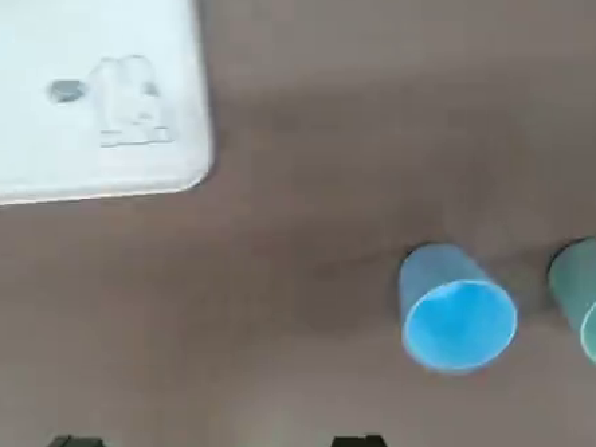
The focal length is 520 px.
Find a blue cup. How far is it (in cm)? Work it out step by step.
Pixel: (458, 316)
Opposite edges: (400, 270), (495, 357)
Span in pixels = √((495 - 400)² + (357 - 270)²) = 129 px
Actual span ≈ 9.4 cm
Distance = focal length × actual span / span in pixels = 520 × 9.4 / 129 = 37.9 cm
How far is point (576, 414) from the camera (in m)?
0.495
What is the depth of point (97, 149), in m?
0.397
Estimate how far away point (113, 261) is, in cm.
44.4
